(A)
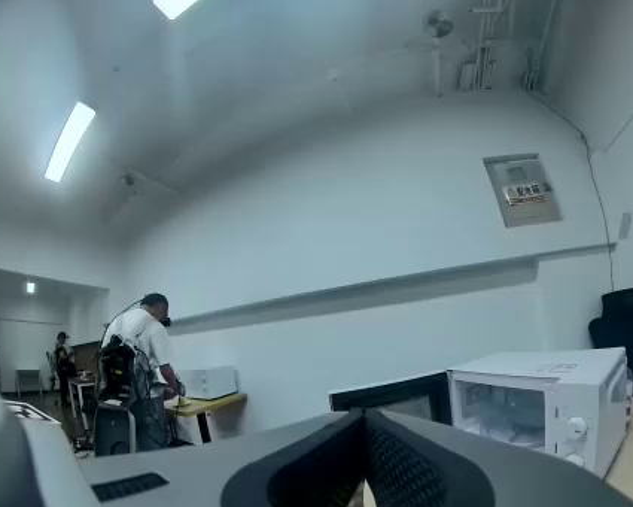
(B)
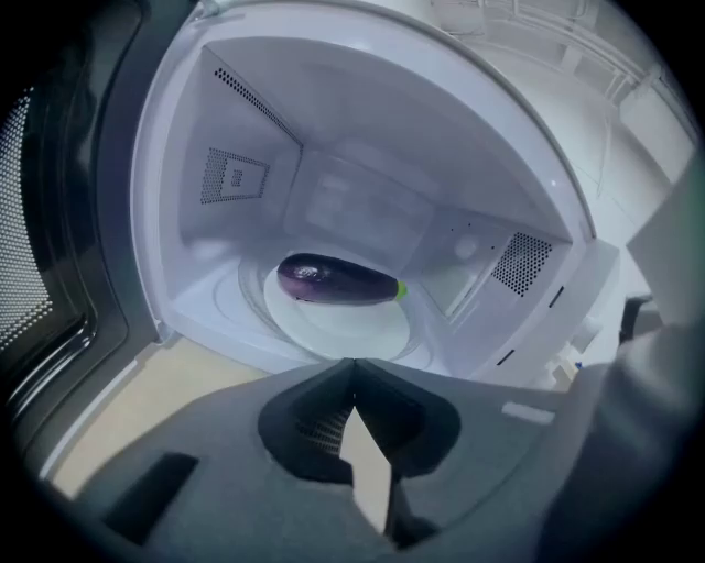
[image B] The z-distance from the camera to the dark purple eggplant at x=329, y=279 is 0.15 m.
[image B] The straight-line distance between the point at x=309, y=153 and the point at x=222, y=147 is 0.17 m.
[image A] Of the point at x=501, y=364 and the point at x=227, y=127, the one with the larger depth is the point at x=227, y=127.
